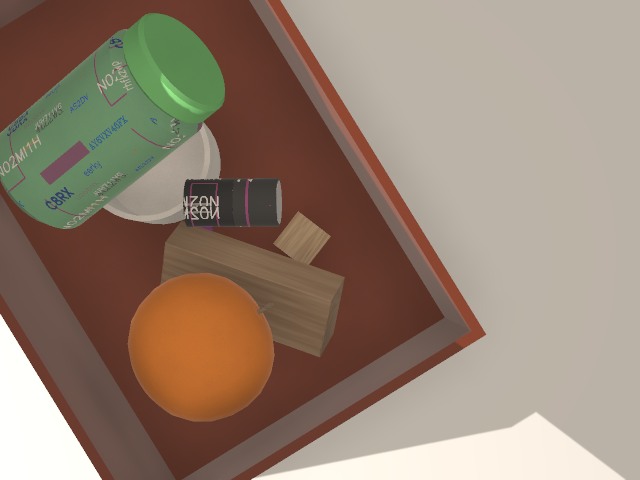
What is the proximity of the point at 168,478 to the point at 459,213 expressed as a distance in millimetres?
235

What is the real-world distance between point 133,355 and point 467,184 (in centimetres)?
23.4

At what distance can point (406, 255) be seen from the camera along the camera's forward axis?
942mm

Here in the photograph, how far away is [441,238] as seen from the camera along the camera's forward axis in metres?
0.945

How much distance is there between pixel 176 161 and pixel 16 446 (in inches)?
7.78

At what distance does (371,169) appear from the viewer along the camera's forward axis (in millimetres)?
779

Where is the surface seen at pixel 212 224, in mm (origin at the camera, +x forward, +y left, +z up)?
(834, 57, 8)

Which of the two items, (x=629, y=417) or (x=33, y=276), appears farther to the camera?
(x=629, y=417)

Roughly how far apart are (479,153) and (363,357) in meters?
0.142

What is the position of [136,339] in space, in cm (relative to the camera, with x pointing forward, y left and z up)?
(84.6, 9.9, -5.4)

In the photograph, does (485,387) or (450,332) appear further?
(485,387)

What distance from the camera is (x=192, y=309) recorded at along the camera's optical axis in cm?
83.5

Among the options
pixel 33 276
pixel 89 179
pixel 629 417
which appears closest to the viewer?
pixel 89 179

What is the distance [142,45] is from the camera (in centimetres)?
75.3

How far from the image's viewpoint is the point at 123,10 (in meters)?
0.943

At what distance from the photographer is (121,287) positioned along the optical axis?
942 mm

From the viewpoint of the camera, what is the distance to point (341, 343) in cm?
94.1
